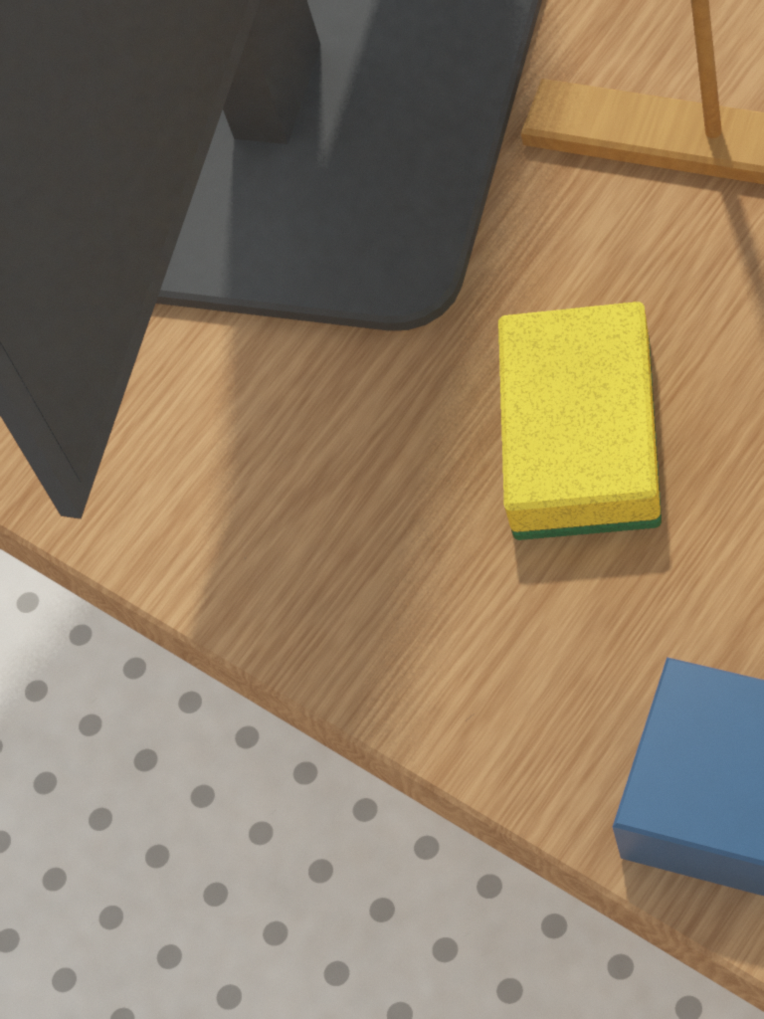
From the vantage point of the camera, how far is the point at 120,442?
1016 millimetres

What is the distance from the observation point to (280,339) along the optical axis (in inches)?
40.42

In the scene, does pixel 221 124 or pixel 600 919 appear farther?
pixel 600 919

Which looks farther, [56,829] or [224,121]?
[56,829]

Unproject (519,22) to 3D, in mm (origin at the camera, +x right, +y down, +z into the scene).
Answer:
(60, -212, 1073)

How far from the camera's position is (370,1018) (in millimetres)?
1588

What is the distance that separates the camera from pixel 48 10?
79.3cm

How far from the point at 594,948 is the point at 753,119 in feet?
2.347

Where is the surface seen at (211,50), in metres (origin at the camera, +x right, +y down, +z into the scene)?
(-0.065, -0.174, 0.935)

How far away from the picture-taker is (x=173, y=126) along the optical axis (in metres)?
0.909

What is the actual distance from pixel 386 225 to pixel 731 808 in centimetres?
30.9

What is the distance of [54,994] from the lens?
1636mm

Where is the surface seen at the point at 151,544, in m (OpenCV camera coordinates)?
(-0.092, 0.014, 0.989)

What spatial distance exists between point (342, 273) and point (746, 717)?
0.273 m

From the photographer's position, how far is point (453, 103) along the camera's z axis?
1058 millimetres

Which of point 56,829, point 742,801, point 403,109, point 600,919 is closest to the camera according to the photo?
point 742,801

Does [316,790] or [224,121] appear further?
[316,790]

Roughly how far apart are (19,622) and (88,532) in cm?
80.0

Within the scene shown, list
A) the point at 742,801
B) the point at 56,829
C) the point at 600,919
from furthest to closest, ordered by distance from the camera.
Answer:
the point at 56,829 > the point at 600,919 > the point at 742,801

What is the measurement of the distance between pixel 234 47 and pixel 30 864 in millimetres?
860

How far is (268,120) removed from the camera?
1052 millimetres

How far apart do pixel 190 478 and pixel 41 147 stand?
0.228 meters

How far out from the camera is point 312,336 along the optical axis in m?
1.024
